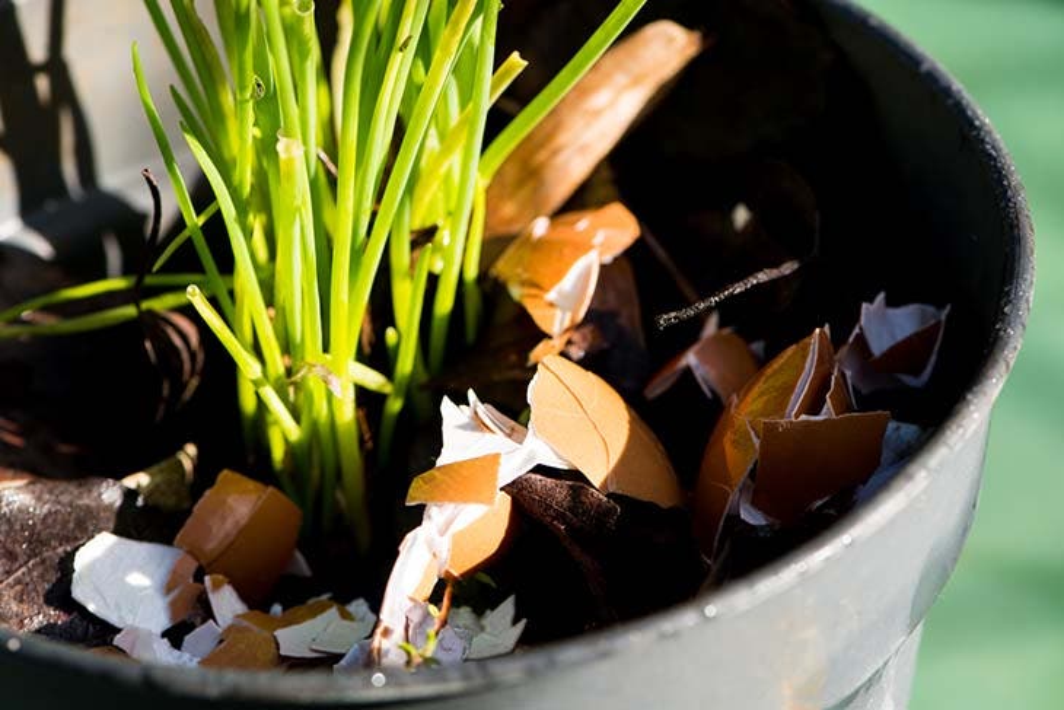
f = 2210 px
[request] What is the depth value of the brown eggshell @ 744,422?
[reply] 0.434 m
[request] What is the depth value of the twig in soil @ 728,293?
[reply] 0.450 m
[request] What is the depth value of the eggshell piece @ 599,433?
[reply] 0.426 m
[request] What is the depth value of the sunlit grass blade @ 181,188?
[reply] 0.412 m
[request] What is the depth value of the spot at 225,610?
[reply] 0.438 m
[request] What is the depth value of the spot at 110,462?
[reply] 0.501 m
[request] Need depth of the spot at 904,213 from the camera.
[reply] 0.473 m
